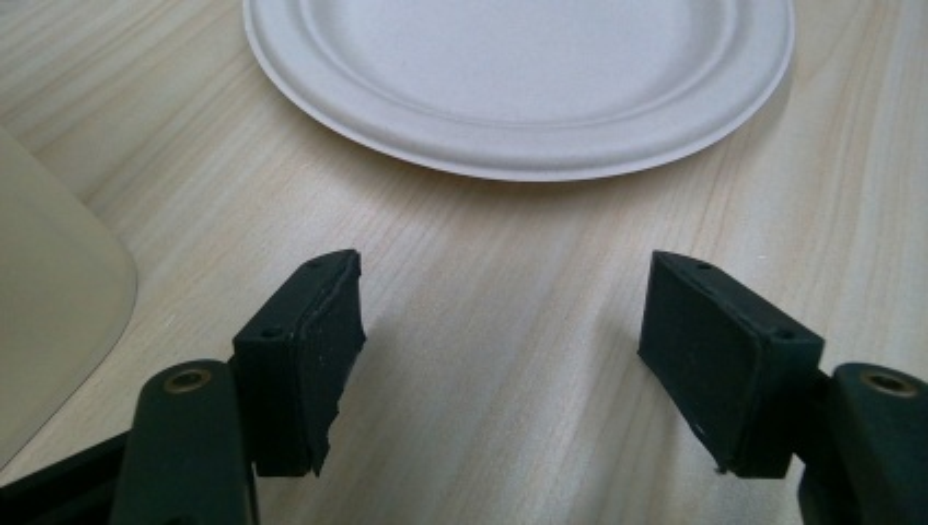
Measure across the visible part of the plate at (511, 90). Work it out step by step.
Actual size ≈ 14.2 cm
Edges: (281, 90), (771, 90)
Apparent size = 771 - 281 = 490 px
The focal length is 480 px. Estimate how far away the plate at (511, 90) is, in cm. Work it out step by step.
Distance from the camera = focal length · actual size / apparent size = 480 · 14.2 / 490 = 13.9 cm
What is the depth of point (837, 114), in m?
0.146
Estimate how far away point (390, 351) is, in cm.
10.9
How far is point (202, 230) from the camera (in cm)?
12.4
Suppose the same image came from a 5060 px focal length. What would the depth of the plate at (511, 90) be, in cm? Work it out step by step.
Distance from the camera = focal length · actual size / apparent size = 5060 · 14.2 / 490 = 146.6 cm
